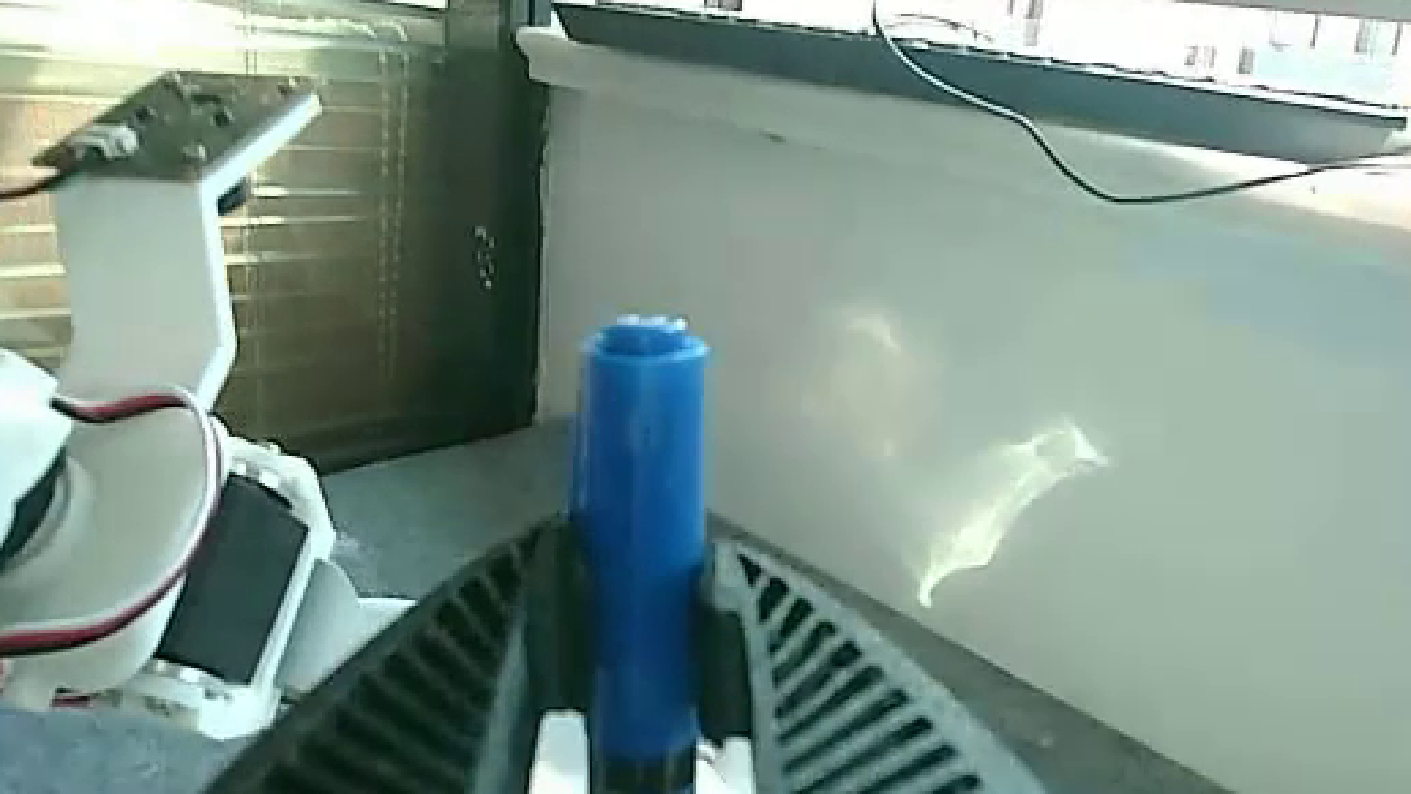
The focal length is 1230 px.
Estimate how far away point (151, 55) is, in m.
0.688
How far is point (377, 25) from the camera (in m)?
0.773
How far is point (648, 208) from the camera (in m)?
0.760
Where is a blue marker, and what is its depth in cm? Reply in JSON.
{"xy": [637, 487], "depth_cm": 11.9}
